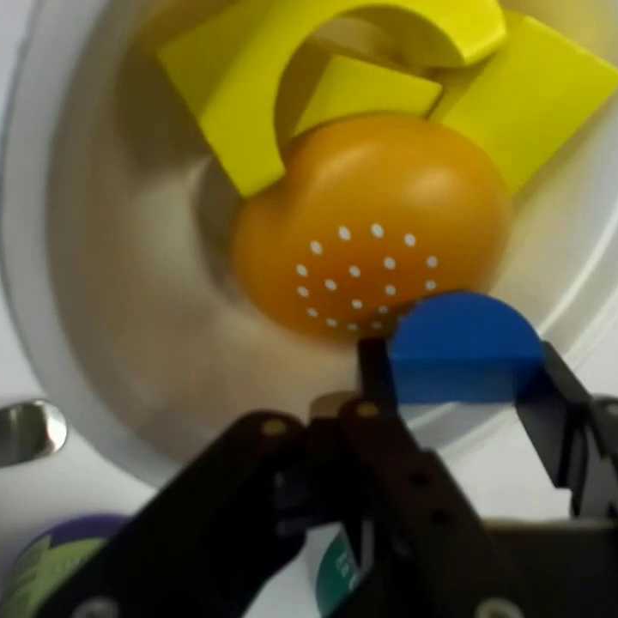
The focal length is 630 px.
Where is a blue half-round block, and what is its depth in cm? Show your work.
Position in the image: (465, 336)
Edges: (388, 350), (542, 346)
Apparent size = sqrt((542 - 388)^2 + (350 - 346)^2) = 154 px
Physical size: about 3.7 cm
Depth = focal length * physical size / apparent size = 630 * 3.7 / 154 = 15.1 cm
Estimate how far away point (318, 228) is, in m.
0.146
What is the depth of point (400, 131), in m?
0.141
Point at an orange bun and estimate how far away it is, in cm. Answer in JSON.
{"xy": [376, 206], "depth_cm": 14.4}
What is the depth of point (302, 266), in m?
0.152
